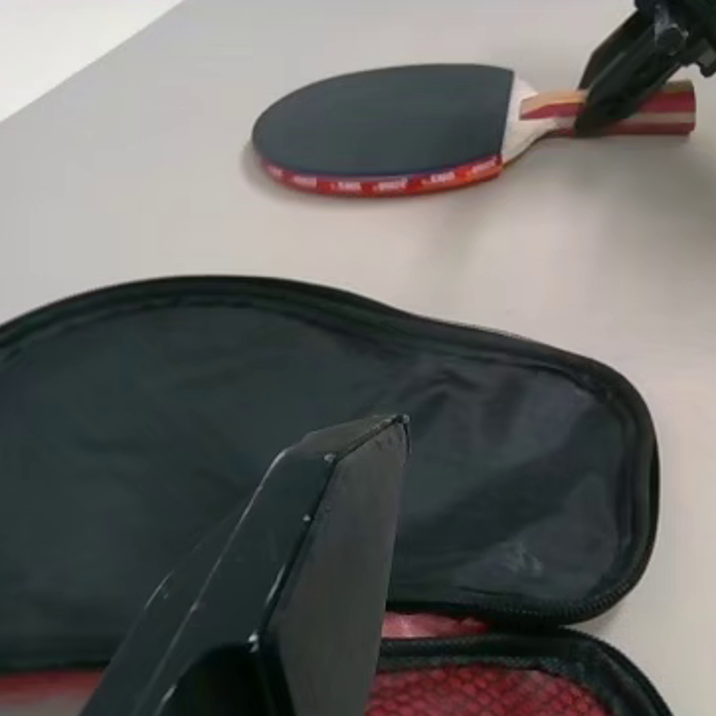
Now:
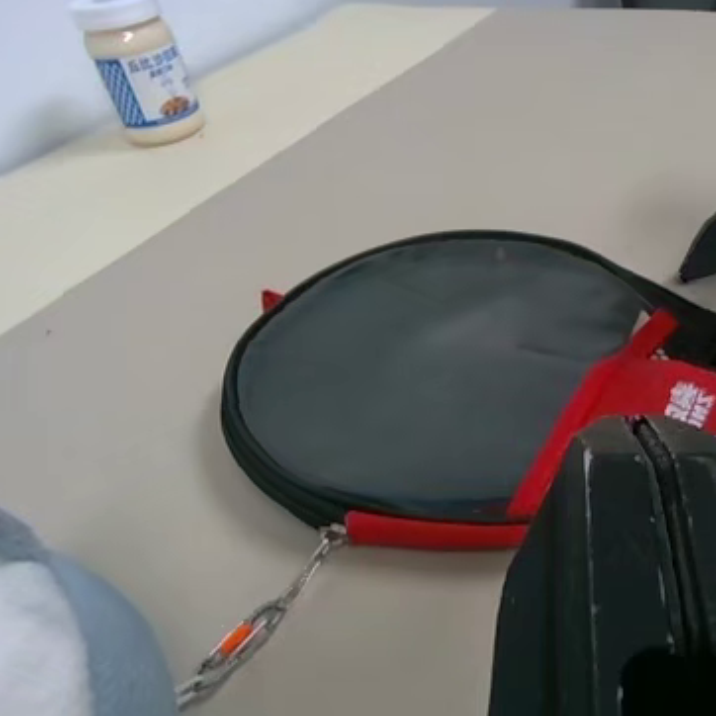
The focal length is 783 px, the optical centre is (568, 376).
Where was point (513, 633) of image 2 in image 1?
on the gripper
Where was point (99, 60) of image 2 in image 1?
out of view
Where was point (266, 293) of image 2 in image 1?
out of view
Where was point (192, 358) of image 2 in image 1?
out of view
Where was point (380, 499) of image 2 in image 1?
[30, 638]
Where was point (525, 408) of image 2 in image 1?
[217, 486]
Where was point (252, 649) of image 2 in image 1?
out of view
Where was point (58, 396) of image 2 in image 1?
out of view
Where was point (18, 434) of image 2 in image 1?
out of view
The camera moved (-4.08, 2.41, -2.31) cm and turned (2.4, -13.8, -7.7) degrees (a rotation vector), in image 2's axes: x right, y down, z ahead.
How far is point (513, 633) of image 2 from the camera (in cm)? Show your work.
In image 1: it moves with the camera, so can't triangulate
Depth by eye ≈ 6.6 cm
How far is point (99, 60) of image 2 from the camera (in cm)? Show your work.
In image 1: out of view, so can't triangulate
Depth by eye ≈ 52.1 cm
